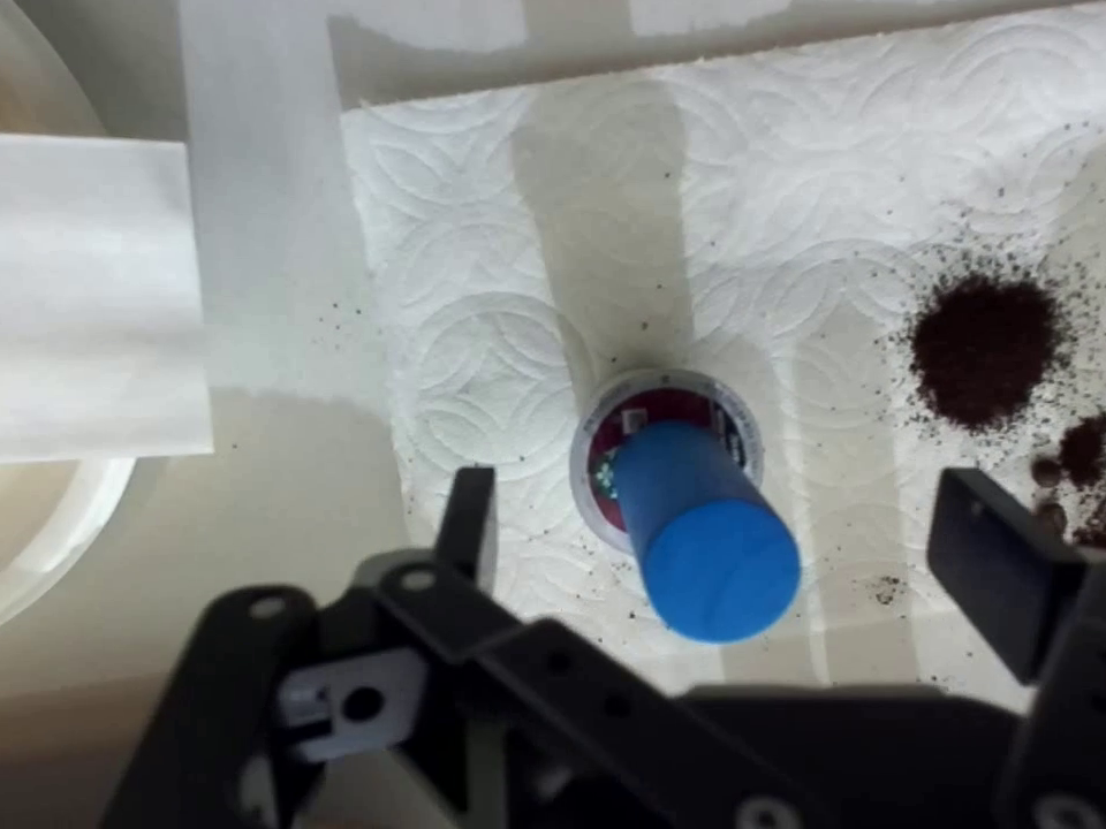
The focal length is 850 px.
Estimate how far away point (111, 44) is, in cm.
23.1
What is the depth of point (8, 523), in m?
0.245
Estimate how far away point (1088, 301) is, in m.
0.253
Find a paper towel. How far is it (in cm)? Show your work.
Position in the image: (7, 332)
Edge pixels: (10, 135), (10, 461)
Span in the image = 461 − 135 = 326 px
True span ≈ 8.0 cm
Depth = focal length × true span / span in the image = 850 × 8.0 / 326 = 20.9 cm
